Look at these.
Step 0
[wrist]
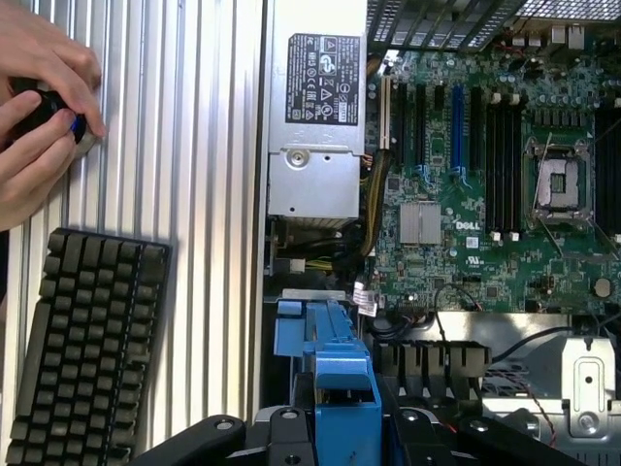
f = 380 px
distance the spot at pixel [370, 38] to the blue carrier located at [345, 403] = 15.1 inches.
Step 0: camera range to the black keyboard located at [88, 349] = 14.9 inches.
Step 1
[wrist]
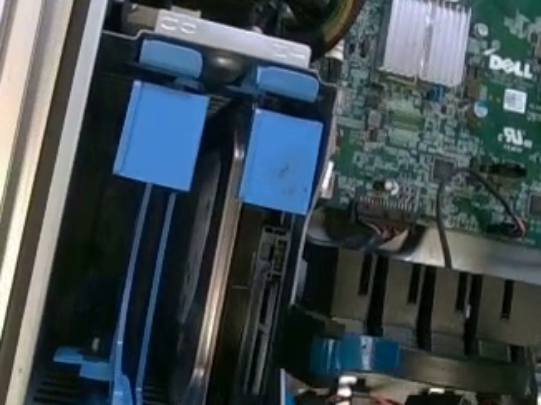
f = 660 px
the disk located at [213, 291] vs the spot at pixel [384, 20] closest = The disk located at [213, 291].
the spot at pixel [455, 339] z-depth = 10.2 inches.
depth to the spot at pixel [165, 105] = 6.7 inches.
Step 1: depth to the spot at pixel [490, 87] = 13.7 inches.
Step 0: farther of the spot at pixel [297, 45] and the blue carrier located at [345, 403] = The spot at pixel [297, 45].
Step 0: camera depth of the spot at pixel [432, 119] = 16.2 inches.
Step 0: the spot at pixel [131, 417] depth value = 14.9 inches.
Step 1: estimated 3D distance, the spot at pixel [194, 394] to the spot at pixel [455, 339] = 4.7 inches.
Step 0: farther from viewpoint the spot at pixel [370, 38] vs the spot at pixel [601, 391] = The spot at pixel [370, 38].
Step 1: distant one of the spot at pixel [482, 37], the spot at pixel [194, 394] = The spot at pixel [482, 37].
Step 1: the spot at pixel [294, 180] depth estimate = 7.1 inches.
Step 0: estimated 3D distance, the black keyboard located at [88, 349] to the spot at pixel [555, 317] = 19.5 inches.
